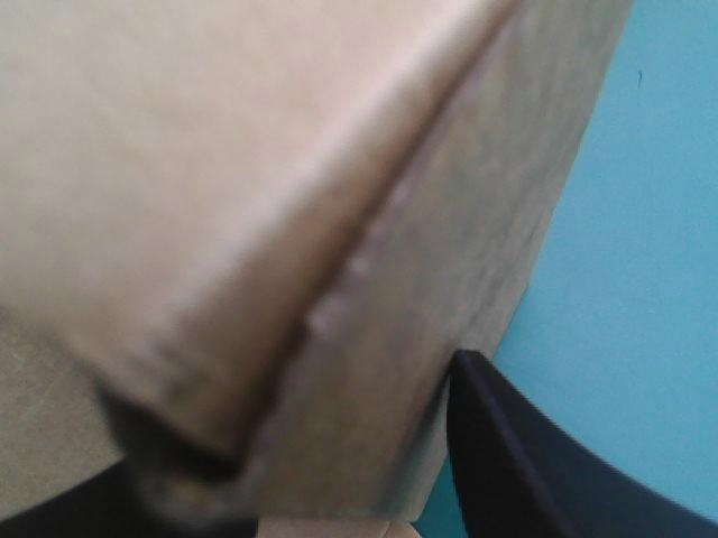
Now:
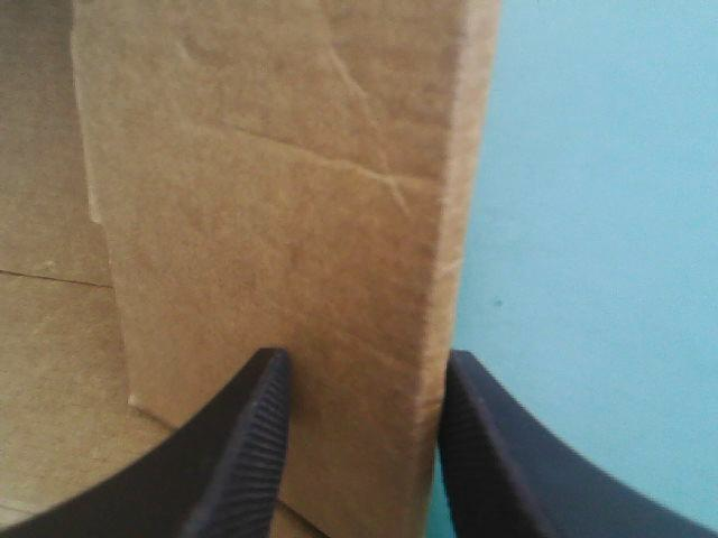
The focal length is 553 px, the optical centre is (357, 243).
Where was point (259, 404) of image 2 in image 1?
on the gripper
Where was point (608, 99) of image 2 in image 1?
[682, 223]
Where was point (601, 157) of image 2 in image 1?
[651, 292]
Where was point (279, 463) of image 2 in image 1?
on the gripper
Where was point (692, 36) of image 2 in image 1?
out of view
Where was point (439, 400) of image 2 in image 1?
on the gripper
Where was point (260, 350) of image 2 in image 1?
on the gripper
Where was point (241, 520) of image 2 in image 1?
on the gripper
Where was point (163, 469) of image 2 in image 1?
on the gripper
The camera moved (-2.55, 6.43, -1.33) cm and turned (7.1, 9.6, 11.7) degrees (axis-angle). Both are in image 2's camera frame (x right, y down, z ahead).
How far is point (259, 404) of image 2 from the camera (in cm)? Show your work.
Match in image 1: it moves with the camera, so can't triangulate
Depth ~ 9.3 cm
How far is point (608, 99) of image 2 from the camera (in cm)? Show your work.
Match in image 1: (682, 223)
Lens distortion: small
Corrected for the turn = (682, 223) rotated by (-7.1, -9.6, -11.7) degrees = (564, 239)
Disparity in y = 239 - 99 = 140 px
Pixels from centre = 239 - 243 = -4 px
Depth = (focal length * move down - pixels from centre * move ahead) / disparity = (553 * 6.43 - (-4) * (-1.33)) / 140 = (3555.79 - 5.32) / 140 = 3550.47 / 140 = 25.4 cm
